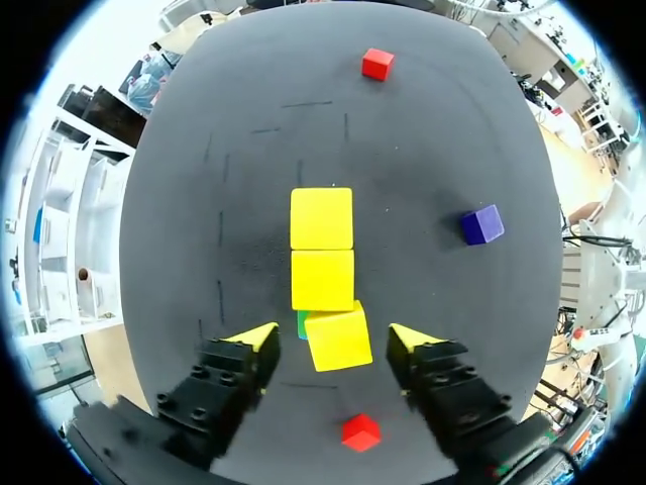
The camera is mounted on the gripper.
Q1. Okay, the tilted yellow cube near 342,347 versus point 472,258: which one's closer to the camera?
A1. tilted yellow cube near 342,347

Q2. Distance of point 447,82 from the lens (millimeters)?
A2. 195

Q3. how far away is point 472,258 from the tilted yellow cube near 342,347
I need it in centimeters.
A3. 17

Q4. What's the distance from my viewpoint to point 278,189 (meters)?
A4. 0.20

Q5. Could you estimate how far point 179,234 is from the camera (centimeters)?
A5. 20

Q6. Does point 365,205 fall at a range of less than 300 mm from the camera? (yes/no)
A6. yes

